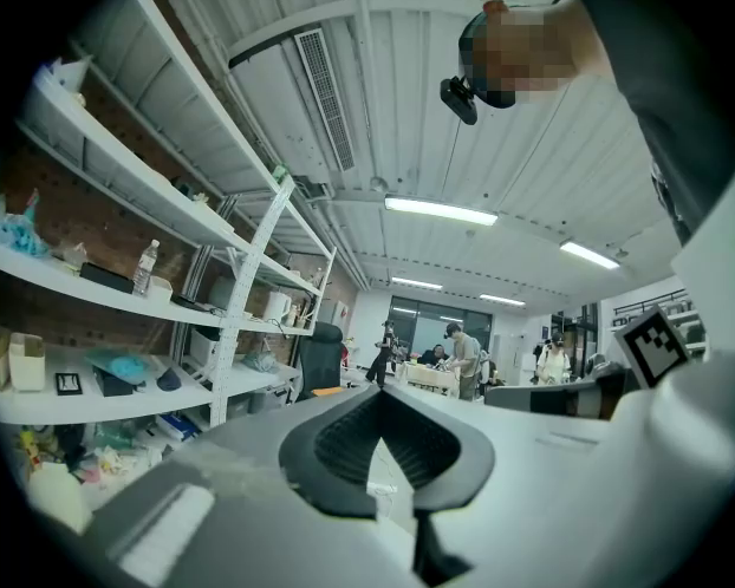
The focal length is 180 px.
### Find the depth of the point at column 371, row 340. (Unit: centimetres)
476.9 cm, roughly.

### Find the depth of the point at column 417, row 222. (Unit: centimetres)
246.2 cm, roughly.

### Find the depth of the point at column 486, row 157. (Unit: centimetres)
121.4 cm, roughly.

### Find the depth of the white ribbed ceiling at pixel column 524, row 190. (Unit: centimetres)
134.6 cm, roughly.

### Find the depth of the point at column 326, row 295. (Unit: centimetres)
338.2 cm, roughly.

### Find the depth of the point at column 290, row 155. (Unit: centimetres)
139.1 cm, roughly.

